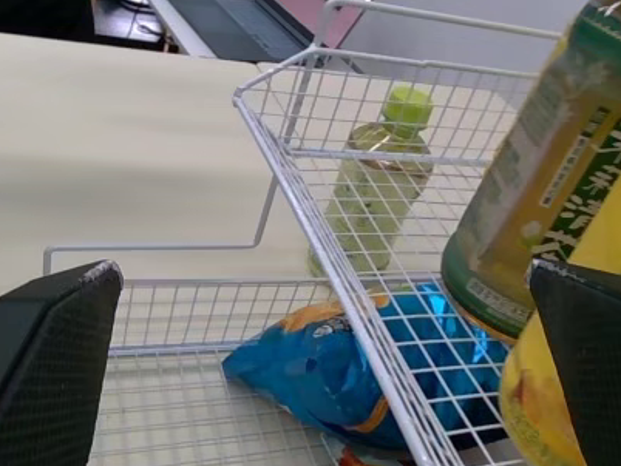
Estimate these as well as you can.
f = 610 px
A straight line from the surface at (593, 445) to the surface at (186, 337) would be 0.307 metres long.
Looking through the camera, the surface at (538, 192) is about 0.194 metres away.
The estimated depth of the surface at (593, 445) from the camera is 0.086 metres.
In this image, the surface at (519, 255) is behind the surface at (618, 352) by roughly 0.125 metres.
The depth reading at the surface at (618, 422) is 0.080 metres.
